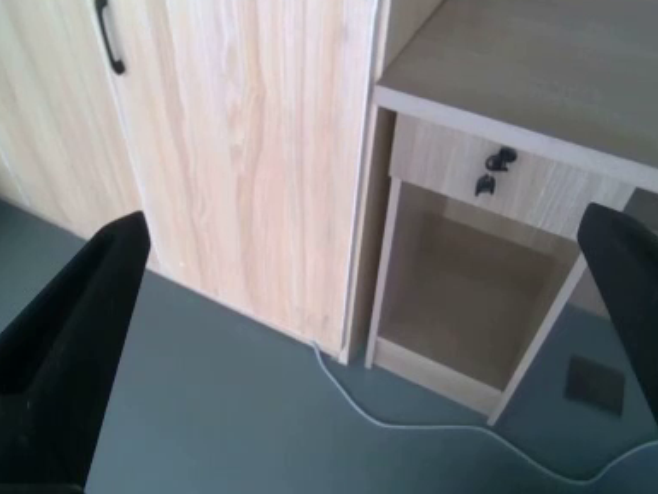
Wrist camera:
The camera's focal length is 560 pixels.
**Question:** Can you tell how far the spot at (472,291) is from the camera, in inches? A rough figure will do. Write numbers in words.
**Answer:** forty-four inches

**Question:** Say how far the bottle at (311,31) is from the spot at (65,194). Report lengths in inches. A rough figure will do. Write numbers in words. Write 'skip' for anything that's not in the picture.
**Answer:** skip

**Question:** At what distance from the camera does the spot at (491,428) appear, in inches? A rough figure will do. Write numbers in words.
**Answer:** forty-two inches

